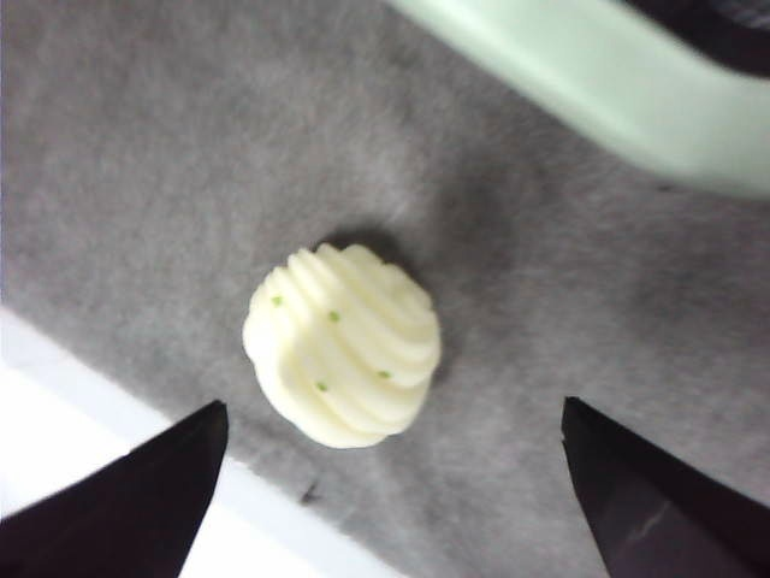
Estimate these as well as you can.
**Question:** Could you estimate how far the swirled bun at (344, 347) is from the camera (inches)?
**Answer:** 5.3 in

**Question:** Not the length, the width: how wide is the swirled bun at (344, 347) (inches)?
**Answer:** 2.1 in

